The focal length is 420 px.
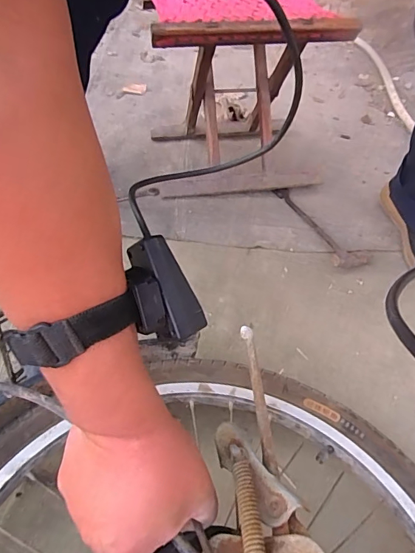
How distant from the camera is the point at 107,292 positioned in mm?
237

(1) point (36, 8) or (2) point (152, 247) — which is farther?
(2) point (152, 247)

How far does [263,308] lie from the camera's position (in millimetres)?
620

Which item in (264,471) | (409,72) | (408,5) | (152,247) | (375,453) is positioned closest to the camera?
(152,247)

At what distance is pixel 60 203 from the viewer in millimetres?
203

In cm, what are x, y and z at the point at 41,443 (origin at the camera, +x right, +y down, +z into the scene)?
(-15.1, 15.2, 38.5)

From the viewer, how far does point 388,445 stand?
0.422m

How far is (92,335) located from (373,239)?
2.078 ft

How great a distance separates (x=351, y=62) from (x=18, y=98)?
4.671 feet

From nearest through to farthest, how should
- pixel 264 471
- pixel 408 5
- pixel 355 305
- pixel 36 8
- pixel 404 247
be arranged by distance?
pixel 36 8 < pixel 264 471 < pixel 355 305 < pixel 404 247 < pixel 408 5

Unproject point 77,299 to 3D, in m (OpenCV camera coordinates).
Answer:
(-0.069, 0.012, 0.223)

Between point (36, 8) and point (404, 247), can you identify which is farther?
point (404, 247)

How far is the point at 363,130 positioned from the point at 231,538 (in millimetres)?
1008

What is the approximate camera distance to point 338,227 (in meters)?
0.767

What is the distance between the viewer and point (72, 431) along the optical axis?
0.993 feet

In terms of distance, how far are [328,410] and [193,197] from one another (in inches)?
18.10

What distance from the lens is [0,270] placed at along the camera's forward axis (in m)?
0.205

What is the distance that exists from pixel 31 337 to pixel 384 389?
46.2 cm

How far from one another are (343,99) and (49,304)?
46.23 inches

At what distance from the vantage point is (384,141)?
1016 millimetres

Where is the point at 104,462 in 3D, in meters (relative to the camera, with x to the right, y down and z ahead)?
(-0.065, 0.117, 0.265)

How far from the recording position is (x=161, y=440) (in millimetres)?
269

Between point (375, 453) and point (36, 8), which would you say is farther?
point (375, 453)
